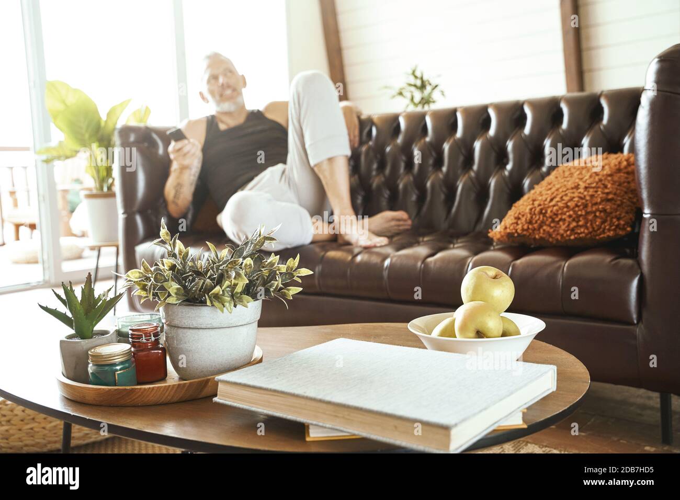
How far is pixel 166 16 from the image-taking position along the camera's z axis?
4.70 meters

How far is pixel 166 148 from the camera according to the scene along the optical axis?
2773 mm

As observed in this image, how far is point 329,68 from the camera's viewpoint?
5.63 meters

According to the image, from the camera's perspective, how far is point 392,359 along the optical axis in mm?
853

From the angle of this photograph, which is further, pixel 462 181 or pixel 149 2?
pixel 149 2

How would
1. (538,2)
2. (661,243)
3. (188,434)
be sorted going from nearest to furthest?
(188,434) < (661,243) < (538,2)

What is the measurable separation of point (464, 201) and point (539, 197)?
1.75 feet

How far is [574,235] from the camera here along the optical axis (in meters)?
1.80

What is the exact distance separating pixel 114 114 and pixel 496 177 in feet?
7.76

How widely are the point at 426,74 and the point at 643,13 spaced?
1.67 meters

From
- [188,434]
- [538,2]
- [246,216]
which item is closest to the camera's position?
[188,434]

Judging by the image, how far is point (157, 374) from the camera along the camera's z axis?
91 centimetres

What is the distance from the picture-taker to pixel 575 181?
1.90 m

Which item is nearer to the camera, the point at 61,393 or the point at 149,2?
the point at 61,393

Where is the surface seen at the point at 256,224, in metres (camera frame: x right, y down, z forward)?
(-0.30, -0.09, 2.23)

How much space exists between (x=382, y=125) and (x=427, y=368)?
2.03m

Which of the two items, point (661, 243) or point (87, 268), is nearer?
point (661, 243)

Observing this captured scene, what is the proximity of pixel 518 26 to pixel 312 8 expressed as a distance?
1864mm

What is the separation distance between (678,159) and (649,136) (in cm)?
9

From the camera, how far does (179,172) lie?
2.62 m

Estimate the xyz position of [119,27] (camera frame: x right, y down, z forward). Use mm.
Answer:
(-1593, -1604, 4527)

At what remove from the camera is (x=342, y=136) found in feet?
7.84

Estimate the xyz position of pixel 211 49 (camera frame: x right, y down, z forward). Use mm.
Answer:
(-1019, -1586, 4965)
